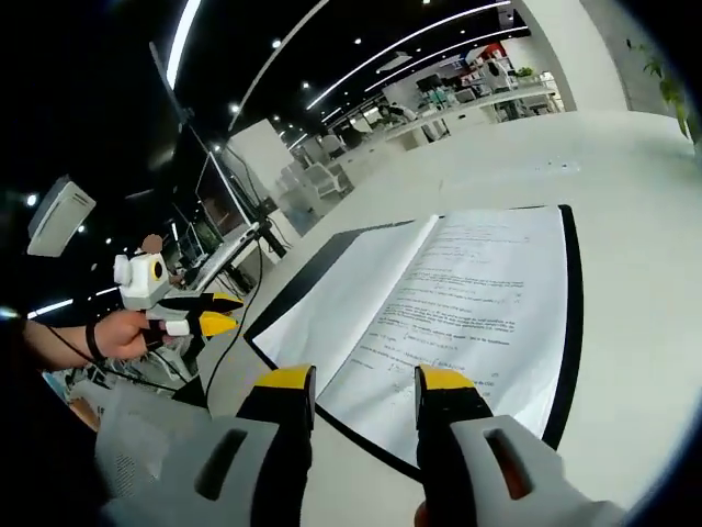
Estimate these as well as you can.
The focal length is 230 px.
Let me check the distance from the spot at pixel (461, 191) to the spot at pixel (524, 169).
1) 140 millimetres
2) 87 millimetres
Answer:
1)
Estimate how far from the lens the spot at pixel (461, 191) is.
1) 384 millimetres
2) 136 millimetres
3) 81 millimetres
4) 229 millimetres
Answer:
1)
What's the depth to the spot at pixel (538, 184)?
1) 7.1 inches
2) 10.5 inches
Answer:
2)
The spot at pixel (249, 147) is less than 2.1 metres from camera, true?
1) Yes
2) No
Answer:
2)
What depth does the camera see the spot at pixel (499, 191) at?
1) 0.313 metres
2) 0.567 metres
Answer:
1)
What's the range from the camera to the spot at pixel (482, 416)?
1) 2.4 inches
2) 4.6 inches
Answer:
1)
